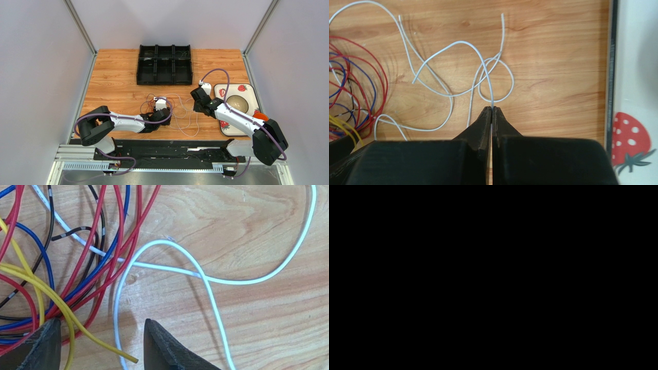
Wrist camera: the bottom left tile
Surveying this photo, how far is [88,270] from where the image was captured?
152mm

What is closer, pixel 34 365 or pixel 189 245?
pixel 34 365

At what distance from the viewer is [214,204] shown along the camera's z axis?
177mm

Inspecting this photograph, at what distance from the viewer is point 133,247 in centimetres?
15.8

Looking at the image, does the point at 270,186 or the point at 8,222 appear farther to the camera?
the point at 270,186

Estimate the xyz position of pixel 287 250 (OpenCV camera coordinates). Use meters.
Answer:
(0.064, -0.014, 0.196)

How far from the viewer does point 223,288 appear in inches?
7.13

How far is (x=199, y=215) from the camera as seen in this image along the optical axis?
174 millimetres

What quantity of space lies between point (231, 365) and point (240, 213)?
0.078 meters

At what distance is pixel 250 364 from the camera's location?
189 millimetres

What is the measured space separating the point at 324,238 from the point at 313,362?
0.068 metres

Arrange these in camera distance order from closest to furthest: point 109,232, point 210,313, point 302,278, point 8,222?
point 8,222 < point 109,232 < point 210,313 < point 302,278

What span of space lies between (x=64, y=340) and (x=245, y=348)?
3.75 inches

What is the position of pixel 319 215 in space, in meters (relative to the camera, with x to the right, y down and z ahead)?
(0.082, -0.033, 0.203)

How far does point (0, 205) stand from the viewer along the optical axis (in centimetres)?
13.6

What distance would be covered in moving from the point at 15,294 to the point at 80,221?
4.3 cm

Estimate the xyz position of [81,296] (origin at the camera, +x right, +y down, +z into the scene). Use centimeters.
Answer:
(-3.8, 0.9, 15.1)

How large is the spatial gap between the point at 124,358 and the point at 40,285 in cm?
5.5

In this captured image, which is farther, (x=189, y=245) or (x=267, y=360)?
(x=267, y=360)

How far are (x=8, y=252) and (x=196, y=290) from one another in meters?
0.091

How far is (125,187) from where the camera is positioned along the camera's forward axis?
15.9 centimetres

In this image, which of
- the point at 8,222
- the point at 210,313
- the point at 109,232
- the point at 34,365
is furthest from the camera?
the point at 210,313

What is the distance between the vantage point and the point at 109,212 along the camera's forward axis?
156 millimetres
